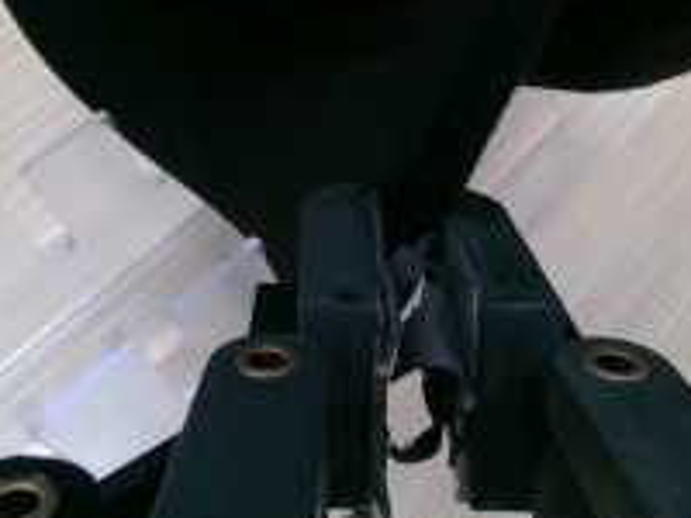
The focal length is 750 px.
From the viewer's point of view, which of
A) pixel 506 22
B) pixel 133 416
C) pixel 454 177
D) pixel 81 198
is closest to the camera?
pixel 506 22

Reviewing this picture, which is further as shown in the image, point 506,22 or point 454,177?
point 454,177

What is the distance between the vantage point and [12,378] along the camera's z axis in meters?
0.236

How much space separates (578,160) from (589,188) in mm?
13

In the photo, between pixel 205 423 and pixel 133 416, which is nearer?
pixel 205 423

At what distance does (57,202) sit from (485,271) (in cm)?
16.0

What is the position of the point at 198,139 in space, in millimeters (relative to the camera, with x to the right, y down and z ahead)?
(-38, -31, 189)

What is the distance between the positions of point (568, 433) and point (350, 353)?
0.023 m

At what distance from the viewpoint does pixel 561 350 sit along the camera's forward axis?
0.254 ft

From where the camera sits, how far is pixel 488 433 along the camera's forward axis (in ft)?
0.275

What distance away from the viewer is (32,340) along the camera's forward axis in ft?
0.787

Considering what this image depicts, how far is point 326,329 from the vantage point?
0.081 metres

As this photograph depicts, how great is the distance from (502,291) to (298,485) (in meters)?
0.036

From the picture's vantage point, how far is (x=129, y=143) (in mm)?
221

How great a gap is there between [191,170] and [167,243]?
0.242ft

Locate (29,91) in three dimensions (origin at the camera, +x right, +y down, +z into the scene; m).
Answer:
(-0.135, -0.072, 0.312)

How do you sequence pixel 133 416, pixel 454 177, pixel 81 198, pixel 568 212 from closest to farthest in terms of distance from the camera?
pixel 454 177
pixel 133 416
pixel 81 198
pixel 568 212

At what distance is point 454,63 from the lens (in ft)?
0.293

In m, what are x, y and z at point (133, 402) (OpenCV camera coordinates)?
(-0.051, 0.034, 0.180)

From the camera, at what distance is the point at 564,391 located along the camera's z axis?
73mm

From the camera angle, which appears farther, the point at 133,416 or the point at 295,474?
the point at 133,416

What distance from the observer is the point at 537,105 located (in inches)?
11.61

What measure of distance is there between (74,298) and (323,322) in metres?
0.184
